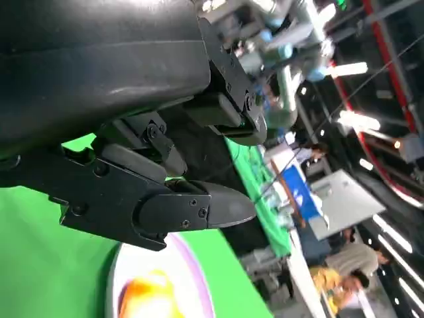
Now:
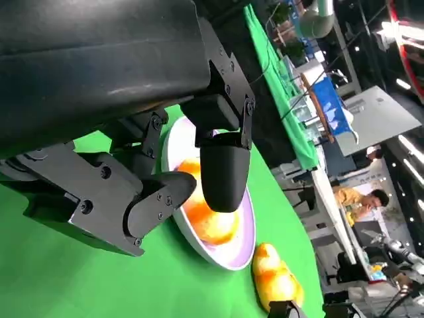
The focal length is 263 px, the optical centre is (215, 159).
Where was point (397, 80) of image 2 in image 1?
[361, 161]
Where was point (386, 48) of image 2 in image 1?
[347, 134]
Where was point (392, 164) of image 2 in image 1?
[368, 241]
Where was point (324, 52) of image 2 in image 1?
[294, 133]
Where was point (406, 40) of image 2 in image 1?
[362, 128]
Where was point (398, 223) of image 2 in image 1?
[384, 306]
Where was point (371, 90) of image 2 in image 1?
[337, 173]
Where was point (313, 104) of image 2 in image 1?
[283, 189]
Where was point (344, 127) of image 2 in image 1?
[314, 212]
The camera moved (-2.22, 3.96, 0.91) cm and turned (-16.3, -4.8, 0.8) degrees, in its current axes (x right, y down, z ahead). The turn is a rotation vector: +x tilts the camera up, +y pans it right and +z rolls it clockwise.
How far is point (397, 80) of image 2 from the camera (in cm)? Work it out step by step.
Same point in image 1: (361, 161)
Lens distortion: small
Corrected for the turn = (361, 161) rotated by (16.3, 4.8, -0.8) degrees = (398, 80)
Disparity in x = 398 - 397 = 1 px, too small to triangulate
Depth by eye ≈ 550.2 cm
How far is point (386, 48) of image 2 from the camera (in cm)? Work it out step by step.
Same point in image 1: (347, 134)
Lens distortion: small
Corrected for the turn = (347, 134) rotated by (16.3, 4.8, -0.8) degrees = (386, 48)
Disparity in x = 386 - 386 = 0 px, too small to triangulate
Depth by eye ≈ 528.2 cm
